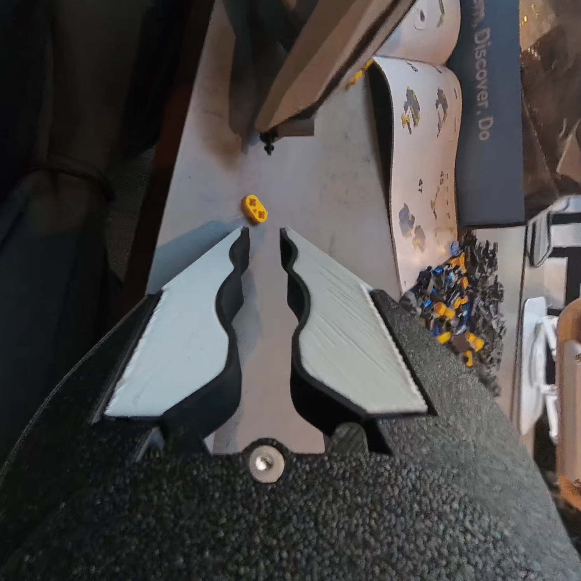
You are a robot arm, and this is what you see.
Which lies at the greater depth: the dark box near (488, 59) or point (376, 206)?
The dark box near (488, 59).
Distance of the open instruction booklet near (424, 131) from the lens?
24.9 centimetres.
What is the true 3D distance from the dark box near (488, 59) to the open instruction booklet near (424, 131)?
10.5 centimetres.
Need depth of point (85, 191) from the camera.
18.1 centimetres.
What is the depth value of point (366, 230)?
22.7 centimetres.
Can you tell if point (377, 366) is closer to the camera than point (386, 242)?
Yes.
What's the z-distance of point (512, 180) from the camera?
29.5 centimetres.
